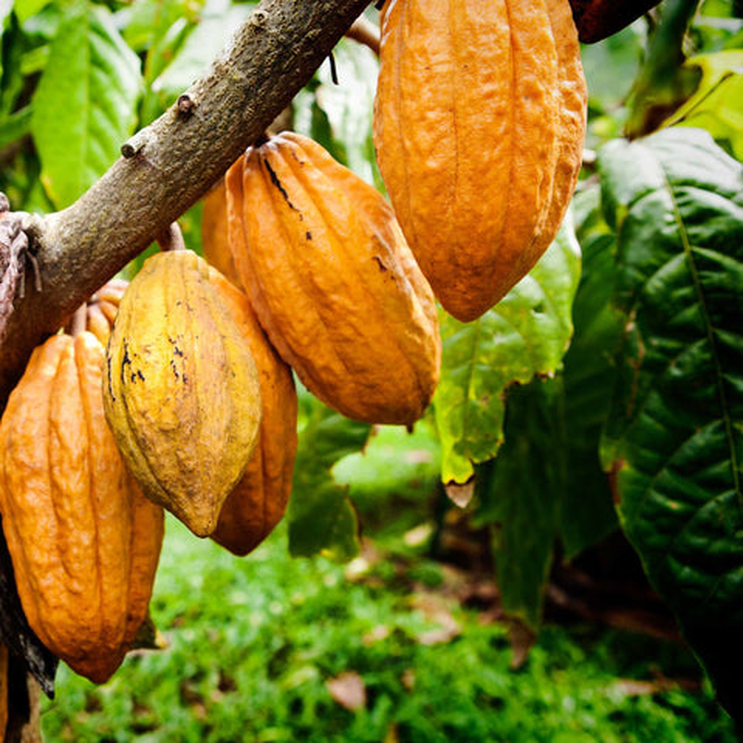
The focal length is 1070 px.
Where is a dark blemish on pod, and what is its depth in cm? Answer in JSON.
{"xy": [279, 184], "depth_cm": 57.1}
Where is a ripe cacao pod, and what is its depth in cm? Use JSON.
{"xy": [335, 280], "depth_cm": 55.3}
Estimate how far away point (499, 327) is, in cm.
68.8
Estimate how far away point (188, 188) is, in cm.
53.8
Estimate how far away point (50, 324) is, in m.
0.578
